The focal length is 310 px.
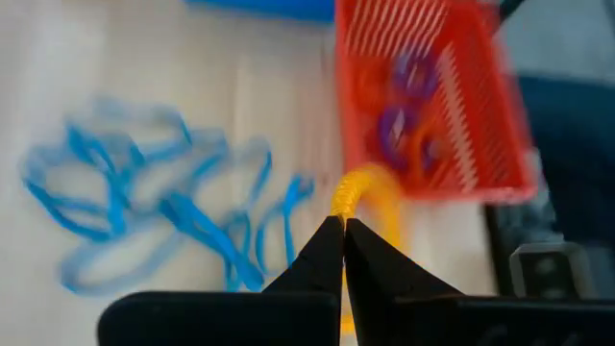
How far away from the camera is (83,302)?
18.4cm

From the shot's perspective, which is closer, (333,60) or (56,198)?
(56,198)

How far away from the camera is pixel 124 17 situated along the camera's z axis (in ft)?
0.797

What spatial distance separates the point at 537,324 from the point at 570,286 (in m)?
0.213

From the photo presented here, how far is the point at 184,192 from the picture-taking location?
8.37 inches

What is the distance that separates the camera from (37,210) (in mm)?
194

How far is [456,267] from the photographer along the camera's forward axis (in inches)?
9.13

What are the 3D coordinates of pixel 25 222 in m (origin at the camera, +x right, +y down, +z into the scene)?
(-0.176, 0.029, 0.190)

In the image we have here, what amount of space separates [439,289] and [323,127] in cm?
19.4

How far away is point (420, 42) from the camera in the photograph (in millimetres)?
257

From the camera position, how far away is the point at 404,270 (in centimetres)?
6.9

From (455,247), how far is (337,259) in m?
0.196

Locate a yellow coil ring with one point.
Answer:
[366,183]

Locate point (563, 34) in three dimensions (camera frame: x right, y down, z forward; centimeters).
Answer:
(129.2, -72.4, 157.0)

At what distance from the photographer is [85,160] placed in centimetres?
20.7

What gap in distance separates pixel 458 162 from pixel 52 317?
0.955 feet

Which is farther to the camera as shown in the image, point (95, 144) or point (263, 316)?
point (95, 144)

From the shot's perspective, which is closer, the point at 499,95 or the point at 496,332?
the point at 496,332
